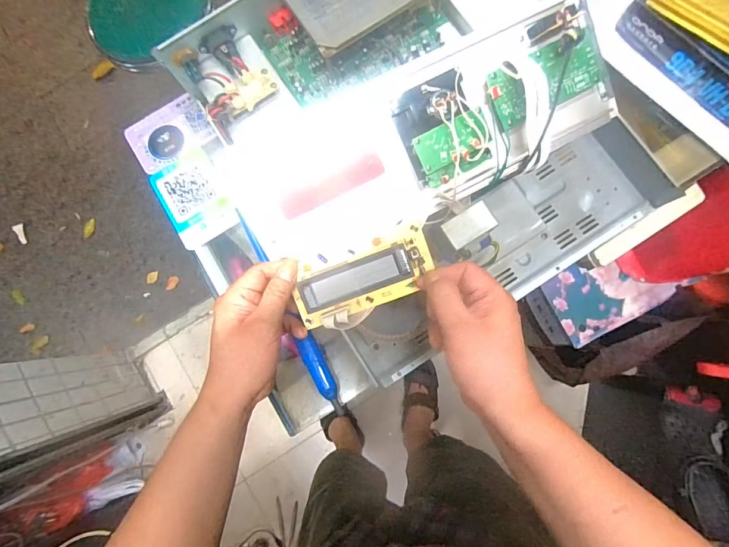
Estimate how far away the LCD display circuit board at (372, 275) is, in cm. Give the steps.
Opposite edges: (295, 305), (432, 256)
Real span ≈ 14.1 cm
Apparent span = √((432 − 295)² + (305 − 256)²) = 145 px
Focal length ≈ 390 px
Depth = focal length × real span / apparent span = 390 × 14.1 / 145 = 37.9 cm
